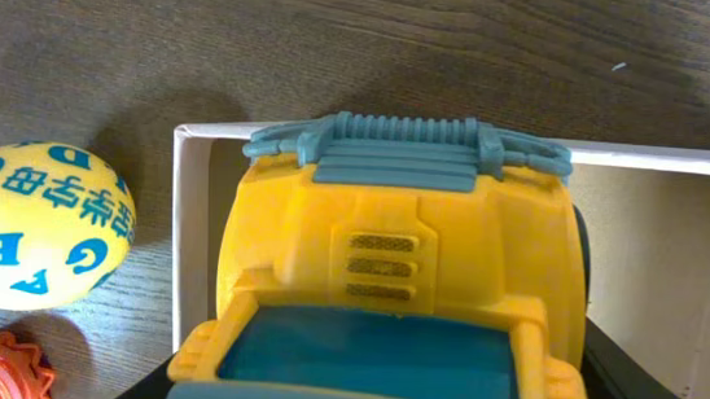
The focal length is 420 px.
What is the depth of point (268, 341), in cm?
6.1
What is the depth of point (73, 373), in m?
0.22
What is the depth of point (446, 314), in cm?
6.2
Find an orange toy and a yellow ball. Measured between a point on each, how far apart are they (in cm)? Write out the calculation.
Orange toy: pixel (11, 380), depth ≈ 19.9 cm
Yellow ball: pixel (51, 201), depth ≈ 14.8 cm
Offset in the image plane ≈ 10.7 cm
Depth offset = 19.9 − 14.8 = 5.1 cm
Total distance = √(offset in the image plane² + depth offset²) = √(10.7² + 5.1²) = 11.9 cm
